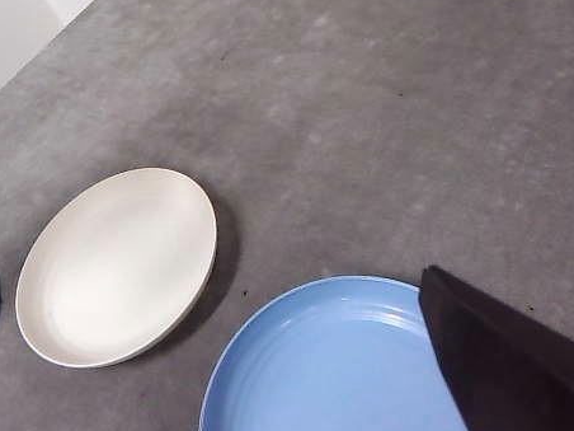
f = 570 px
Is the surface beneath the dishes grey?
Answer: Yes, the surface is grey.
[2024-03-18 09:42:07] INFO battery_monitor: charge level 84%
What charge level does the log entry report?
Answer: 84%
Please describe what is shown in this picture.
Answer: Two shallow round dishes, one off-white and one blue, rest on a mottled grey surface, with a dark object intruding at the lower right.
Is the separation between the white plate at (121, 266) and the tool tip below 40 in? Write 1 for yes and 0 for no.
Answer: 1
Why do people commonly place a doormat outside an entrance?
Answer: It allows visitors to wipe dirt and moisture from their shoes before entering.
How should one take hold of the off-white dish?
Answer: Grasp it gently by the rim.
